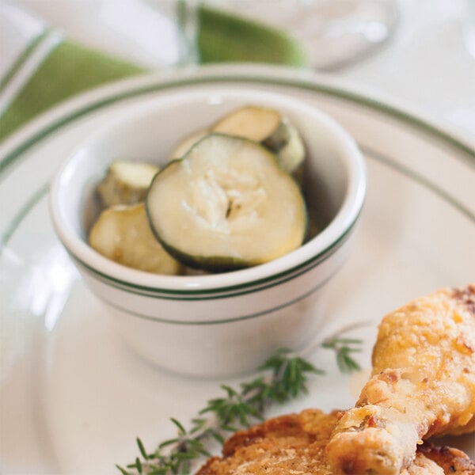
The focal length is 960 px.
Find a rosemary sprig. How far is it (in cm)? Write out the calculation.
Position in the image: (237, 409)
Edge pixels: (123, 473), (359, 340)
Size in the image = √((359 - 123)² + (473 - 340)²) = 271 px
Physical size ≈ 7.6 cm
Depth = focal length × physical size / size in the image = 960 × 7.6 / 271 = 26.9 cm
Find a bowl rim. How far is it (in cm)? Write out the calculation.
Position in the image: (229, 278)
Edge pixels: (70, 254), (362, 199)
Size in the image = √((362 - 70)² + (254 - 199)²) = 297 px
Physical size ≈ 7.9 cm
Depth = focal length × physical size / size in the image = 960 × 7.9 / 297 = 25.5 cm
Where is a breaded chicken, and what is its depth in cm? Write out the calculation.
Position in the image: (309, 450)
Edge pixels: (209, 459), (473, 464)
Size in the image = √((473 - 209)² + (464 - 459)²) = 264 px
Physical size ≈ 6.7 cm
Depth = focal length × physical size / size in the image = 960 × 6.7 / 264 = 24.4 cm
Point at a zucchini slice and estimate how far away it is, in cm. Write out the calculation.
Position in the image: (226, 205)
Edge pixels: (146, 200), (305, 213)
Size in the image = √((305 - 146)² + (213 - 200)²) = 160 px
Physical size ≈ 4.5 cm
Depth = focal length × physical size / size in the image = 960 × 4.5 / 160 = 27.0 cm
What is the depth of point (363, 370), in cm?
27.8
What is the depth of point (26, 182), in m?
0.34
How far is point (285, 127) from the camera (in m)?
0.29
